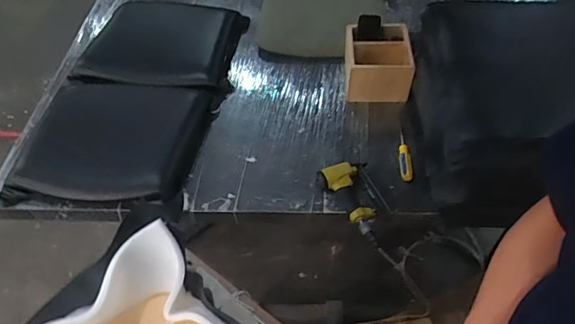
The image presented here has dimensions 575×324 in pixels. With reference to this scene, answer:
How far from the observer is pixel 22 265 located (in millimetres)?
2054

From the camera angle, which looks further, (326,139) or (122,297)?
(326,139)

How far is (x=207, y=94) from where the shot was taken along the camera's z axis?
1.434m

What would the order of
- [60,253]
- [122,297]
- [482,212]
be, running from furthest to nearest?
[60,253] > [482,212] > [122,297]

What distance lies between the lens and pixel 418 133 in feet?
4.269

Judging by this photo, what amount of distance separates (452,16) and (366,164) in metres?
0.512

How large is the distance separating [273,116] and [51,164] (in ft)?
2.095

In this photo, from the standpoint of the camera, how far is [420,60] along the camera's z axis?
129.4cm

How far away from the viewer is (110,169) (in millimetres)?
1257

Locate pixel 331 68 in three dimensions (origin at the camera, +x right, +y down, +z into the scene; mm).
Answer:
(149, -317, 1509)

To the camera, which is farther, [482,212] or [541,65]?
[541,65]

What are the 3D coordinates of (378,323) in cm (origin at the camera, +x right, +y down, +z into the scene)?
(30.3, 53.7, 146.4)

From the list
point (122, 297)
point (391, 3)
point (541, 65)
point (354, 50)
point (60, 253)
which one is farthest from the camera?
point (60, 253)

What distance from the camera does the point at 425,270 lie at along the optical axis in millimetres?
1899

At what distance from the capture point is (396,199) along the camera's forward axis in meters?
1.162

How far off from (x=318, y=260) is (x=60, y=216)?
1087mm

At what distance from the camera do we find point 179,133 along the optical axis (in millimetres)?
1344

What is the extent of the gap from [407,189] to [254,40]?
35.92 inches

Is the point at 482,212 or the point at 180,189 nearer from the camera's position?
the point at 482,212

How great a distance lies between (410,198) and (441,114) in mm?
232

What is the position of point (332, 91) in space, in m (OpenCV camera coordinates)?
(0.147, -0.226, 1.440)

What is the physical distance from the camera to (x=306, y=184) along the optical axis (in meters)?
1.219

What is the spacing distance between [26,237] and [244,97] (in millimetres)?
1372
